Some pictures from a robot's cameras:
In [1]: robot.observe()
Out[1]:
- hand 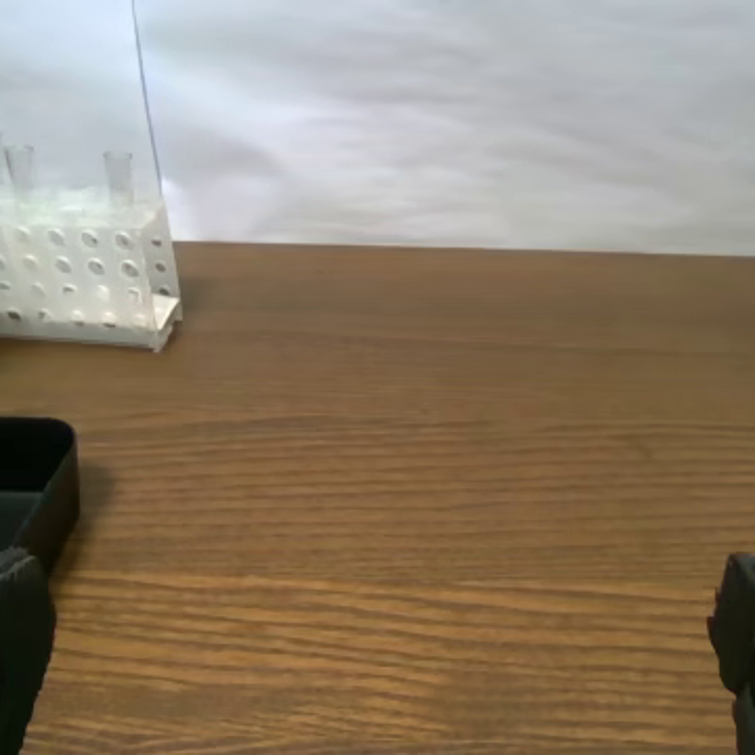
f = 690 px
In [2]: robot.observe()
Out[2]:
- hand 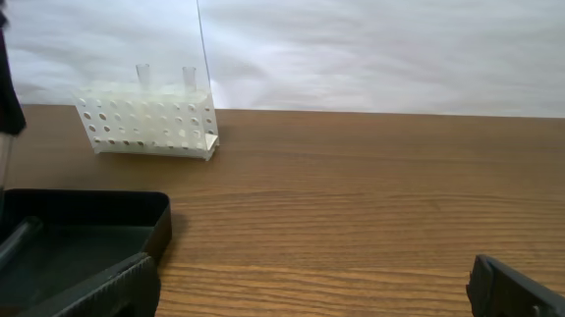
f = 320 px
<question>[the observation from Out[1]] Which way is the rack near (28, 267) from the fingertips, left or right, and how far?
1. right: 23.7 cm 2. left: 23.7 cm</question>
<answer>2</answer>
